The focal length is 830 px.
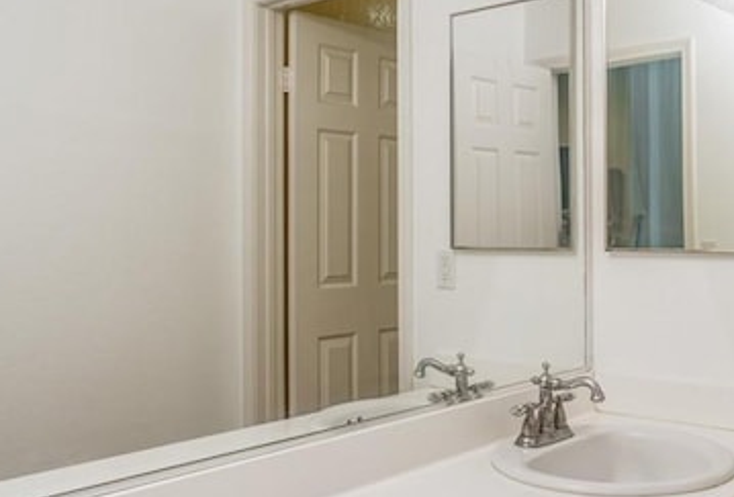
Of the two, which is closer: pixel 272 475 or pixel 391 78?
pixel 272 475

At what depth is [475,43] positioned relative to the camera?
1885 millimetres

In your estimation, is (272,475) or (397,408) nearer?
(272,475)

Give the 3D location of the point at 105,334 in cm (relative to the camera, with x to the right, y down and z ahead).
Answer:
(-37, 12, 124)

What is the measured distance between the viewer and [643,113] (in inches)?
78.3

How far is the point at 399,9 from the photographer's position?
1.69 metres

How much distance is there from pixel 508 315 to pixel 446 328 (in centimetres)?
24

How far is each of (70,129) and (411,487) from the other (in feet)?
2.67

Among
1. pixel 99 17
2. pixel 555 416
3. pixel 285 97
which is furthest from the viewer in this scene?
pixel 555 416

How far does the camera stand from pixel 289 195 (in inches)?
58.2

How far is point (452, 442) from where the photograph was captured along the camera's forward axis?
1.67 meters

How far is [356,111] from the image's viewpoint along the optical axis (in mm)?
1602

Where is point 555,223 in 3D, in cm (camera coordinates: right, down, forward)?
(47, -6, 205)

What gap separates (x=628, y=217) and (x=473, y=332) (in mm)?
514

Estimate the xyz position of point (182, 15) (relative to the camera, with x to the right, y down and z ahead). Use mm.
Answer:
(-276, -355, 1328)

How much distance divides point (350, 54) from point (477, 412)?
2.53 feet

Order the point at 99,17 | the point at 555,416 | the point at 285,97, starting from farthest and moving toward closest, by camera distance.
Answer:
the point at 555,416
the point at 285,97
the point at 99,17

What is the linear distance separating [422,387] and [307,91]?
2.06 ft

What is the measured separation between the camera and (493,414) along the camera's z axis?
1777 mm

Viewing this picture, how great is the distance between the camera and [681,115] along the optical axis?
1.92m

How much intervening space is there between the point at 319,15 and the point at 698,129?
0.95 meters

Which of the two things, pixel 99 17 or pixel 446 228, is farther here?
pixel 446 228

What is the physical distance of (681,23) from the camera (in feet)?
6.30
